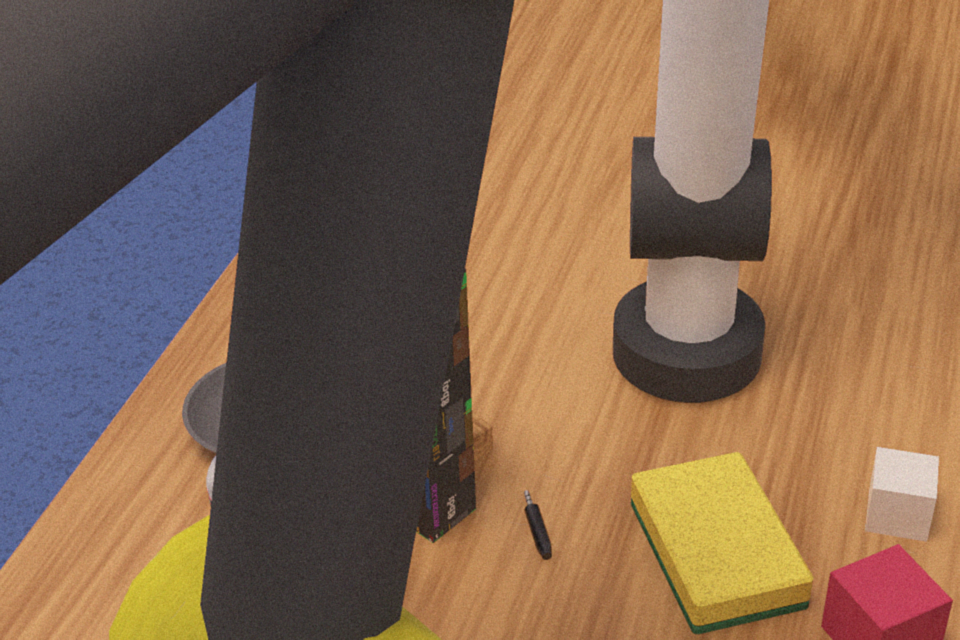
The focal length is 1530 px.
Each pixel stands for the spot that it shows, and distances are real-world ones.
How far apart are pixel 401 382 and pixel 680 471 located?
0.375 meters

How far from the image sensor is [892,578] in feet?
2.520

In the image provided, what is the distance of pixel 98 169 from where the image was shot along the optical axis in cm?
38.8

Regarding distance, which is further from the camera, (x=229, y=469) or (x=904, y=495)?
(x=904, y=495)

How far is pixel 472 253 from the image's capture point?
42.09 inches

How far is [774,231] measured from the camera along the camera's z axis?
1.080 meters

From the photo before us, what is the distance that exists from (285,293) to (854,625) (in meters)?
0.402

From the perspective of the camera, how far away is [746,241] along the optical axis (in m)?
0.872

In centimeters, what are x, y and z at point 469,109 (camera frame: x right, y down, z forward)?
(-0.3, -6.5, 47.5)

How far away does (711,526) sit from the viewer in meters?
0.824

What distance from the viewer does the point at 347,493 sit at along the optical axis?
52.9 cm

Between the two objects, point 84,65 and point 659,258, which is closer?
point 84,65

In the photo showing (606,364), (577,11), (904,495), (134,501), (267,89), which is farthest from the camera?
(577,11)

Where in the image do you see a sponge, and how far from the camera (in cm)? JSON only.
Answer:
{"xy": [720, 543], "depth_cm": 81.4}

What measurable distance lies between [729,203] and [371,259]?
16.40 inches

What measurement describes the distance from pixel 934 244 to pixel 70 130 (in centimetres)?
80.4

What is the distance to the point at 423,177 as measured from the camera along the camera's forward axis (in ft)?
1.567

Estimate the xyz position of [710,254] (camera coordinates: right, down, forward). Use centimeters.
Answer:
(13.3, -3.8, 88.5)

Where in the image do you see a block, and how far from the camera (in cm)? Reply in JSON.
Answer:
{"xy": [902, 494], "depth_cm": 82.9}
